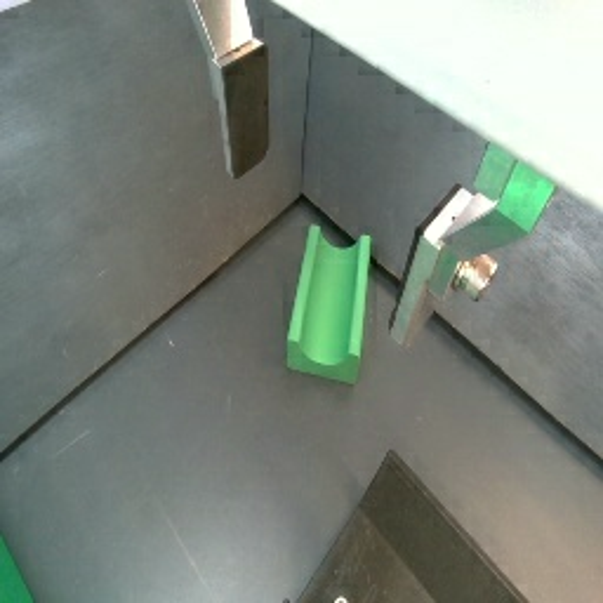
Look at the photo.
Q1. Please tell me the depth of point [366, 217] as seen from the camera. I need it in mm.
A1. 369 mm from the camera.

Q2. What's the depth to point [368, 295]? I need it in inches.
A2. Roughly 14.0 in.

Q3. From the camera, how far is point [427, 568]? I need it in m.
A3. 0.236 m from the camera.

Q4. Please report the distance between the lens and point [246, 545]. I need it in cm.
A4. The camera is 25.5 cm from point [246, 545].

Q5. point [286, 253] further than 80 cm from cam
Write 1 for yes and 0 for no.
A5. 0

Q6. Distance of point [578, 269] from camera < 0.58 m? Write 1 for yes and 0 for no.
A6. 1

